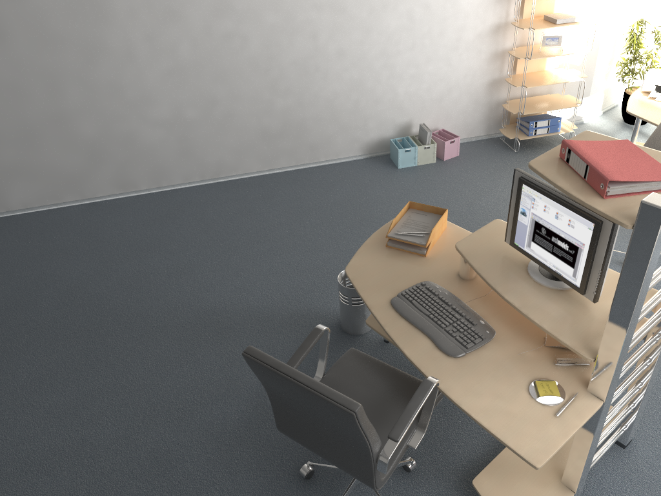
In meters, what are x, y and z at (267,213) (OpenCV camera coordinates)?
(-0.53, -0.29, 4.81)

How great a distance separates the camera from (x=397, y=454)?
2253 mm

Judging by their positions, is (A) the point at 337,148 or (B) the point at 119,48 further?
(A) the point at 337,148

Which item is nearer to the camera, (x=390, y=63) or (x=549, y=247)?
(x=549, y=247)

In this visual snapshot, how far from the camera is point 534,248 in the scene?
2469mm

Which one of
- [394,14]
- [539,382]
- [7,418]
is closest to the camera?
[539,382]

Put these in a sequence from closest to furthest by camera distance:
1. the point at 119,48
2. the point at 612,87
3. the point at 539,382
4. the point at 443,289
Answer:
1. the point at 539,382
2. the point at 443,289
3. the point at 119,48
4. the point at 612,87

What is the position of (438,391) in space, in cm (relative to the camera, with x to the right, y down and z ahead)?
(46, 62, 246)

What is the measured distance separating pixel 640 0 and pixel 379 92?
282cm

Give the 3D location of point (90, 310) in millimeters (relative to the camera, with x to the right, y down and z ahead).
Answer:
(-1639, 429, 3902)

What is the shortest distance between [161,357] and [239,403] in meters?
0.65

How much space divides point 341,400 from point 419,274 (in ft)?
3.75

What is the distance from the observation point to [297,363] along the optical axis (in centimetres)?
236

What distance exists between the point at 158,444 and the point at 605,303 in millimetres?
2257

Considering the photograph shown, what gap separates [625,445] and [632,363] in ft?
2.35

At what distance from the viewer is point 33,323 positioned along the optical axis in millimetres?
3833

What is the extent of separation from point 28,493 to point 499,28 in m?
4.96

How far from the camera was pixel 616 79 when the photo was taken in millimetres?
5983

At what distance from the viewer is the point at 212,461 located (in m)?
2.87

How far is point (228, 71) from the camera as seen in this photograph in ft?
15.8

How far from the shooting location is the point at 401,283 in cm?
277

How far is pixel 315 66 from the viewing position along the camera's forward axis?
497cm

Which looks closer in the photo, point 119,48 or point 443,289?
point 443,289
